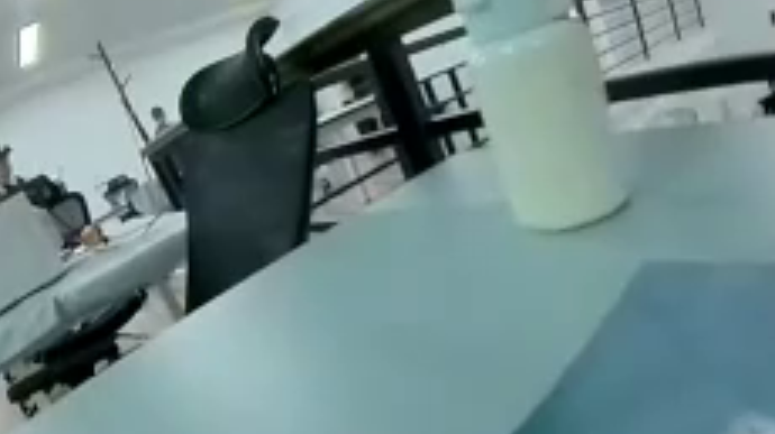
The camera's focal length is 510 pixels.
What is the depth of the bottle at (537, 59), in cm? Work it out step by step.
True span ≈ 7.5 cm
Edge pixels: (473, 78), (590, 45)
Span in the image = sqrt((590 - 473)^2 + (78 - 45)^2) = 122 px
Depth = focal length * true span / span in the image = 510 * 7.5 / 122 = 31.4 cm
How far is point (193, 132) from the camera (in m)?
1.039
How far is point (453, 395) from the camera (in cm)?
22.0
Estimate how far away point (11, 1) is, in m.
3.910
